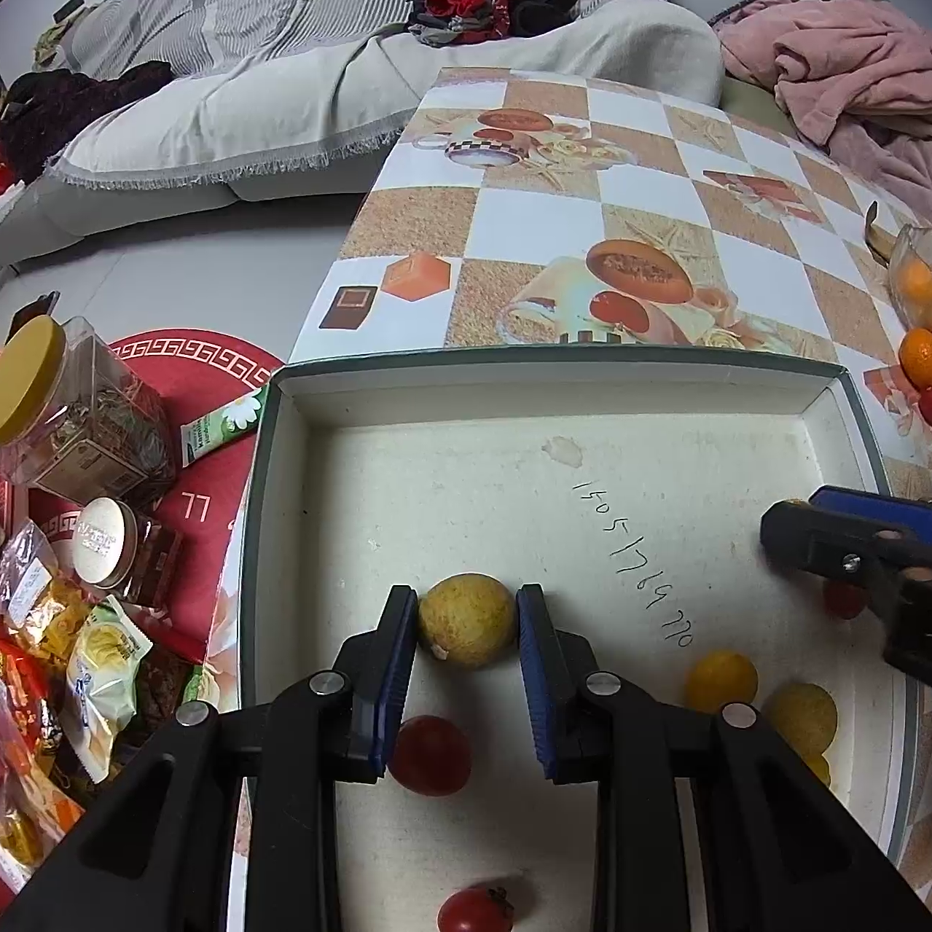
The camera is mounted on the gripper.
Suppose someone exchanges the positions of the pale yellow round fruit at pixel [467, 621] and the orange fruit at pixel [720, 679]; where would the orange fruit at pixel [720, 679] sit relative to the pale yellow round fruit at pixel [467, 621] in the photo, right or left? left
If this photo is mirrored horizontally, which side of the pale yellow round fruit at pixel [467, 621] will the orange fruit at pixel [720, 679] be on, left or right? left
